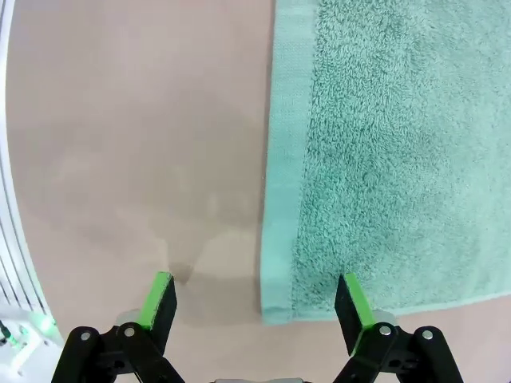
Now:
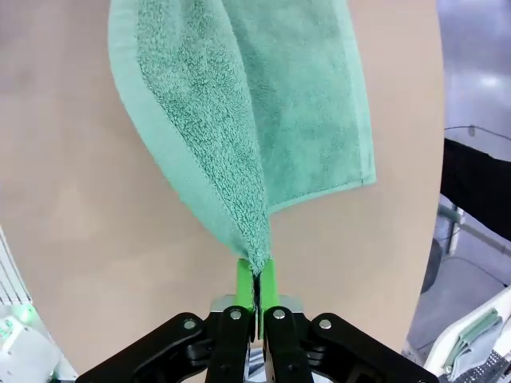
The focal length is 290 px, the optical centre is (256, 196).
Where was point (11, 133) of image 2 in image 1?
[78, 58]
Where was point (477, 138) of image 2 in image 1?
out of view
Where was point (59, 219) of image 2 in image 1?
[158, 263]
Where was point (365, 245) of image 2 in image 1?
out of view
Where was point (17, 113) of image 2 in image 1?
[103, 17]
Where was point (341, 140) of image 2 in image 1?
out of view
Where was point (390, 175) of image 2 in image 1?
out of view
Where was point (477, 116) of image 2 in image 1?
out of view
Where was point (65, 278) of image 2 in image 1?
hidden
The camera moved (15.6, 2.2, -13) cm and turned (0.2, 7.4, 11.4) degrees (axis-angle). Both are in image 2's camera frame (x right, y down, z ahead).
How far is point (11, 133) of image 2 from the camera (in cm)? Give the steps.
Same point in image 1: (78, 58)
Lens distortion: too large to triangulate
Depth by eye ≈ 22.6 cm
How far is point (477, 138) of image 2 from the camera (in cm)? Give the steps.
Same point in image 1: out of view, so can't triangulate
Depth by eye ≈ 148.3 cm
